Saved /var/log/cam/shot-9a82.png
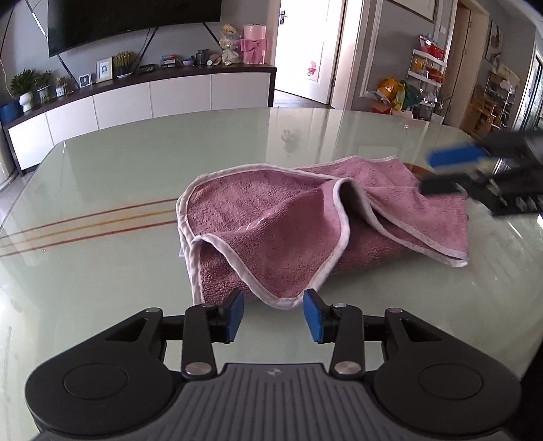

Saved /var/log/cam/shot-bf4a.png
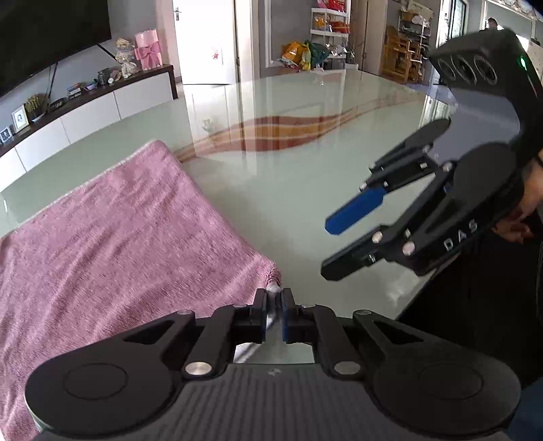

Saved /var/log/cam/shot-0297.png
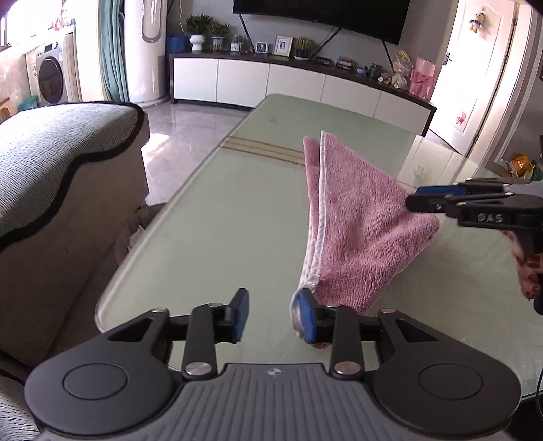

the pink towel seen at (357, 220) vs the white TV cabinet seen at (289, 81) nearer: pink towel
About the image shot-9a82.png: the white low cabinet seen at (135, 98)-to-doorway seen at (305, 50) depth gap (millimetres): 876
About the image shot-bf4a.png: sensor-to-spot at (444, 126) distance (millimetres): 151
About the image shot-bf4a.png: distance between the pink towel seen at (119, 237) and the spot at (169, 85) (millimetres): 1558
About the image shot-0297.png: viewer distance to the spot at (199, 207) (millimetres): 288
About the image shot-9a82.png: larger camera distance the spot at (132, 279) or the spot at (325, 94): spot at (325, 94)
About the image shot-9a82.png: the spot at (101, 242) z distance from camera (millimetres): 212
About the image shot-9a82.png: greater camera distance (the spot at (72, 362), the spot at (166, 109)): spot at (166, 109)
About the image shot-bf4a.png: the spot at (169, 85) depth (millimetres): 1347
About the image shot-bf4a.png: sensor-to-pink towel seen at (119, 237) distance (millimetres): 240
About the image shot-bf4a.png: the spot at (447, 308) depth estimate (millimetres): 190
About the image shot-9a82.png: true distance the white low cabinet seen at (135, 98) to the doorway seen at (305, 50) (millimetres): 1790
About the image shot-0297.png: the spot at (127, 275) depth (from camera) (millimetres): 214
